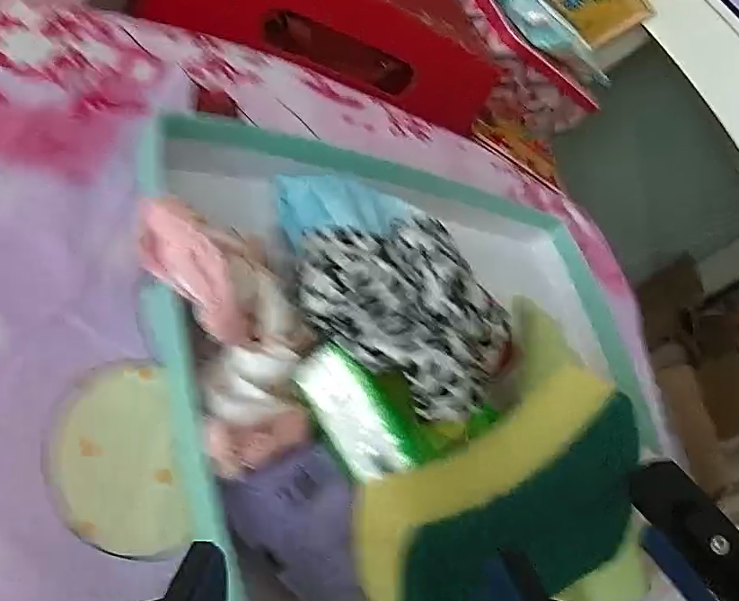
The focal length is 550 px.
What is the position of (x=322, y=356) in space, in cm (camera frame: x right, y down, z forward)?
(-1.4, 1.7, 16.7)

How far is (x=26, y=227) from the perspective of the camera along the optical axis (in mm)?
176

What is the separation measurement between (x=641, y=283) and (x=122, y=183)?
5.742 feet

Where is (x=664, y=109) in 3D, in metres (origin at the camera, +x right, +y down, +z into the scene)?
(0.577, -0.409, 0.948)

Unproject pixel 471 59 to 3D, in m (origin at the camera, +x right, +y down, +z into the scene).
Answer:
(0.096, -0.232, 0.485)

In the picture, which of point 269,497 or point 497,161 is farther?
point 497,161

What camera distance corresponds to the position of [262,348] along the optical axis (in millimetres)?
168

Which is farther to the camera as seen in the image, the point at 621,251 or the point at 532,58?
the point at 621,251

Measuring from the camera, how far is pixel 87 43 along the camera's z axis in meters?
0.240

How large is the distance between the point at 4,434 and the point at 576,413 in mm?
174

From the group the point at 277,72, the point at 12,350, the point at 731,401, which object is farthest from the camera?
the point at 731,401

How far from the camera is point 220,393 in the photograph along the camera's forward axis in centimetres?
15.7

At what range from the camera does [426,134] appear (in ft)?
1.311

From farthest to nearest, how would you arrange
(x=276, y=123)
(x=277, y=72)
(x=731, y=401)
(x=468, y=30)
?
(x=731, y=401)
(x=468, y=30)
(x=277, y=72)
(x=276, y=123)

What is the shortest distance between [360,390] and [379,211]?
0.123 meters

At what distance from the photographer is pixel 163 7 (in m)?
0.336

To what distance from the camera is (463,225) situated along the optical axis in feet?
1.153

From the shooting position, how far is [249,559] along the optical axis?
15.9 centimetres

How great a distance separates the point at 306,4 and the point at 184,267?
325 mm

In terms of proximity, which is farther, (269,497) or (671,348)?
(671,348)

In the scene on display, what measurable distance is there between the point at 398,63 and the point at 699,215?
1259 mm

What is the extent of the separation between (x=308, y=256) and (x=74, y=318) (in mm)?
84

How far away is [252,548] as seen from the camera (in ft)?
0.522
